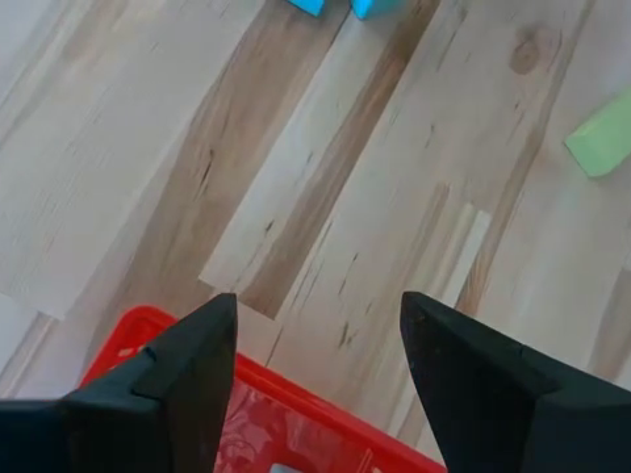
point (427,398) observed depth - 0.093 meters
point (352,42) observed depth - 0.246 meters
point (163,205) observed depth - 0.207 meters
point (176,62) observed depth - 0.217 meters
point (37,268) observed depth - 0.188 meters
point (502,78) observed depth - 0.272 meters
